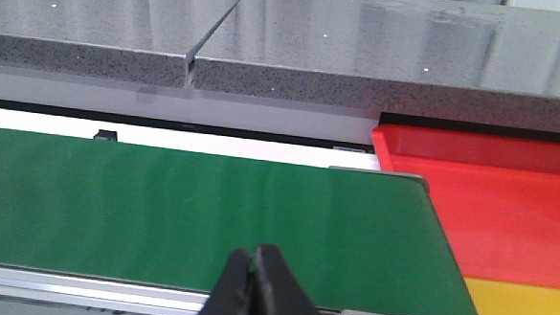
Operator: In the image, to move the yellow tray near (520, 314) to the green conveyor belt near (48, 202), is the direction down or up?
A) down
B) up
Robot: B
Operator: The green conveyor belt near (48, 202) doesn't move. Which way, right or left, does the yellow tray near (520, 314) need to travel in the image to reach it?
A) right
B) left
Robot: B
Operator: Can you tell me whether moving the gripper 4 inches forward would bring its fingertips beyond the yellow tray near (520, 314)?
A) No
B) Yes
Robot: A
